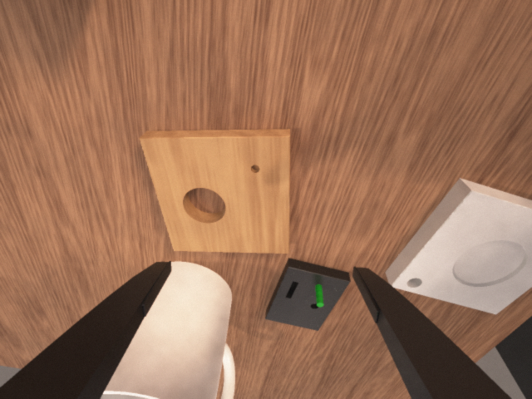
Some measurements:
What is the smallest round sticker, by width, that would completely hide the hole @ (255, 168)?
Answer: roughly 0.5 cm
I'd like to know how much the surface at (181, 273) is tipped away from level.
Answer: roughly 87°
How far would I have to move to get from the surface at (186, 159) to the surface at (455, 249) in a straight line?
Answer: roughly 18.2 cm
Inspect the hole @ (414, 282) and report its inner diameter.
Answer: roughly 1.0 cm
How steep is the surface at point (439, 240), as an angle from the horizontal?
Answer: roughly 0°
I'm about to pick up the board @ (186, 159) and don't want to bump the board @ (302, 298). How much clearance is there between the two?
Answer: roughly 1.5 cm
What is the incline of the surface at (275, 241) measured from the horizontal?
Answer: roughly 0°
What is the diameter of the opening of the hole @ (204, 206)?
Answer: roughly 2.8 cm
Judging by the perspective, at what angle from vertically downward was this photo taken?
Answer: roughly 34°
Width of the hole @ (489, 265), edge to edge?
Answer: roughly 4.5 cm
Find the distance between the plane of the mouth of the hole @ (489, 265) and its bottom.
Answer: roughly 0.3 cm
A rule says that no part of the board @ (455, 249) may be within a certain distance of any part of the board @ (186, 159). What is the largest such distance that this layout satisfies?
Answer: roughly 8.0 cm
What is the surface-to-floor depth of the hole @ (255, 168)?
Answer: roughly 0.3 cm
